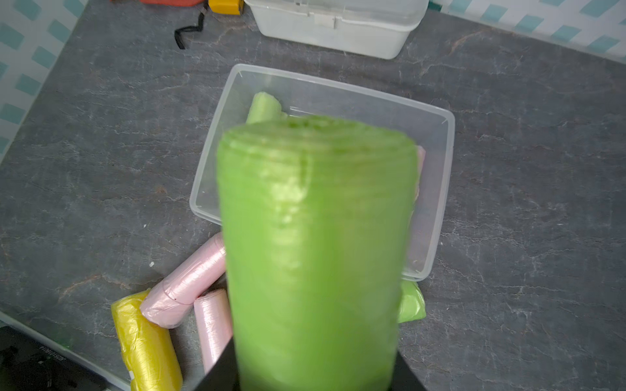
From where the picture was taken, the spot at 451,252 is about 331 mm away.
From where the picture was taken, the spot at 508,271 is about 322 mm away.
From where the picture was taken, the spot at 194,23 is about 417 mm away.
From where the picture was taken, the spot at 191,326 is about 334 mm away.
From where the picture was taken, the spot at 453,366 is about 308 mm away.
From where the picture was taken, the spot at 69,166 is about 386 mm away.
